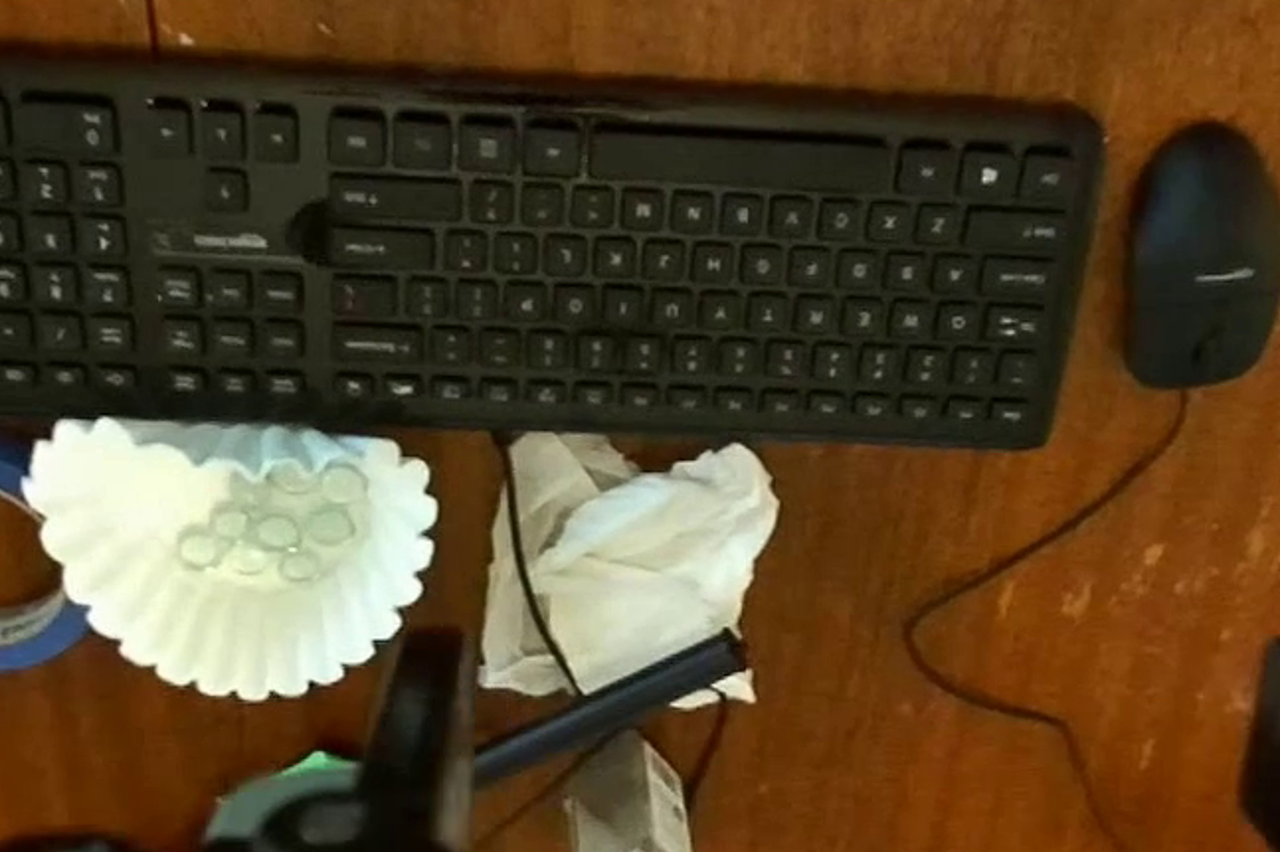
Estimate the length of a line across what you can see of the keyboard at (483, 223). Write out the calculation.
Physical span: about 13.4 cm
Edges: (473, 428), (491, 80)
Apparent span = sqrt((491 - 473)^2 + (428 - 80)^2) = 348 px
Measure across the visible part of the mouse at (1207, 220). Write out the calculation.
Physical span: about 10.5 cm
Edges: (1204, 383), (1210, 120)
Apparent span = sqrt((1210 - 1204)^2 + (383 - 120)^2) = 263 px
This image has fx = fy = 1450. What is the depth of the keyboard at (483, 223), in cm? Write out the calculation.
Distance from the camera = focal length * physical span / apparent span = 1450 * 13.4 / 348 = 55.8 cm
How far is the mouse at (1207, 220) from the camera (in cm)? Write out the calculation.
Distance from the camera = focal length * physical span / apparent span = 1450 * 10.5 / 263 = 57.9 cm
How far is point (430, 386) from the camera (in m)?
0.57
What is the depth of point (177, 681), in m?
0.61
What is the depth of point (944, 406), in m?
0.59
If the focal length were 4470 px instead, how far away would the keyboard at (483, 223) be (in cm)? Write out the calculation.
Distance from the camera = focal length * physical span / apparent span = 4470 * 13.4 / 348 = 172.1 cm
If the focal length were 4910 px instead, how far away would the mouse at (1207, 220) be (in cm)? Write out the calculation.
Distance from the camera = focal length * physical span / apparent span = 4910 * 10.5 / 263 = 196.0 cm
